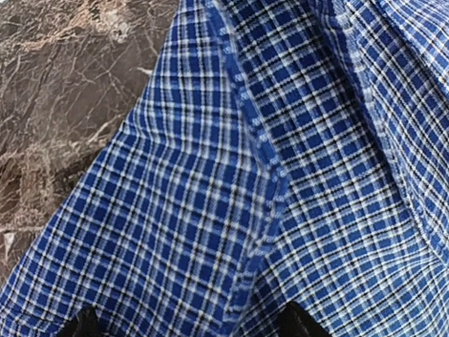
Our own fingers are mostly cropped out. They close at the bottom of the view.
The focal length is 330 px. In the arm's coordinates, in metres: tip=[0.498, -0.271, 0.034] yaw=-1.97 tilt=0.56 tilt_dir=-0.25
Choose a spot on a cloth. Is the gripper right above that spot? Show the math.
Cloth: at (302, 156)
Spot straight below the gripper: (190, 321)
Offset right in the image: about 0.034 m
Offset up in the image: about 0.050 m
Image right, in the arm's axes = (cos(yaw), sin(yaw)) = (cos(-1.97), sin(-1.97)) = (-0.389, -0.921)
Image up, in the arm's axes = (-sin(yaw), cos(yaw)) = (0.921, -0.389)
Move = offset right * image right + offset up * image up = 0.034 * (-0.389, -0.921) + 0.050 * (0.921, -0.389) = (0.033, -0.051) m
New position = tip + move = (0.498, -0.271) + (0.033, -0.051) = (0.531, -0.322) m
Length of the move = sqrt(0.033^2 + (-0.051)^2) = 0.061 m
Lined up (within 0.02 m)? 0.061 >= 0.02, so no
